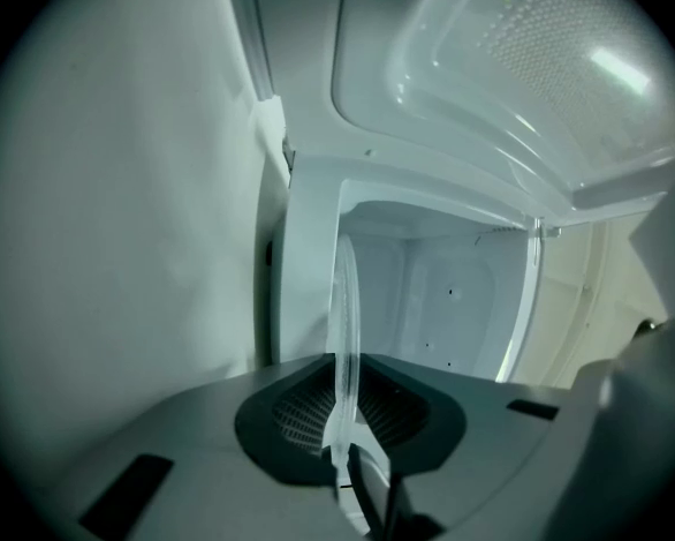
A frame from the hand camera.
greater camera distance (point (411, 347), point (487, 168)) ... point (411, 347)
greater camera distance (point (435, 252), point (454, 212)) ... point (435, 252)
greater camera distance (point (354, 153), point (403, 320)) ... point (403, 320)
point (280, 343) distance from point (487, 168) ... 14 cm
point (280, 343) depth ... 9 cm
